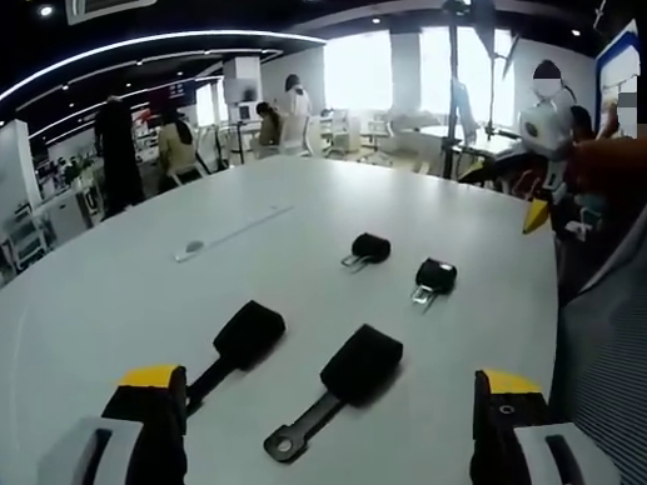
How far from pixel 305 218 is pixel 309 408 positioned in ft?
1.286

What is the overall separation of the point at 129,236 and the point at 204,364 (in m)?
0.452

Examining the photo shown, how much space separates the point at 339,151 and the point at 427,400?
3808 millimetres

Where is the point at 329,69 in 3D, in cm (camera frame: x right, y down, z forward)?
(10.4, -330.6, 429.0)

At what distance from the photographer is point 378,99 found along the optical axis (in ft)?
13.018

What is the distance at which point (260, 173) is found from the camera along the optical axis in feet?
2.878

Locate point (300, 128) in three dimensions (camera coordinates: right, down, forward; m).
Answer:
(-0.239, -1.198, 2.592)

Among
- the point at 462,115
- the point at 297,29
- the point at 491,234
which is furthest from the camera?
the point at 297,29

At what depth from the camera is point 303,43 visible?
427.3cm

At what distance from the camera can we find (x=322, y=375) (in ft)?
0.715

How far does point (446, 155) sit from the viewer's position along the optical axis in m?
0.856

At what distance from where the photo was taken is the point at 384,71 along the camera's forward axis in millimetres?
3724

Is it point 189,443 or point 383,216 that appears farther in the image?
point 383,216

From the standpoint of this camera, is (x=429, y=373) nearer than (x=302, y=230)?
Yes

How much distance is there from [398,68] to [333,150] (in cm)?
188.7

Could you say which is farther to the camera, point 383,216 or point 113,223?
point 113,223

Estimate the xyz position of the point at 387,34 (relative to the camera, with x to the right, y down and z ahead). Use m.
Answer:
(1.068, -3.566, 3.411)

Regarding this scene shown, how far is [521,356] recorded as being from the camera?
8.48 inches

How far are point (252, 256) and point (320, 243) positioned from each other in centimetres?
11.8

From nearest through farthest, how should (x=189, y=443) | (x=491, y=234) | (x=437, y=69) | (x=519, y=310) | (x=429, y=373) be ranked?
1. (x=189, y=443)
2. (x=429, y=373)
3. (x=519, y=310)
4. (x=491, y=234)
5. (x=437, y=69)

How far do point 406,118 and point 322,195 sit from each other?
11.524ft

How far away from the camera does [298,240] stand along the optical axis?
0.461m

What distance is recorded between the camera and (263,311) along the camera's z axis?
0.895 ft
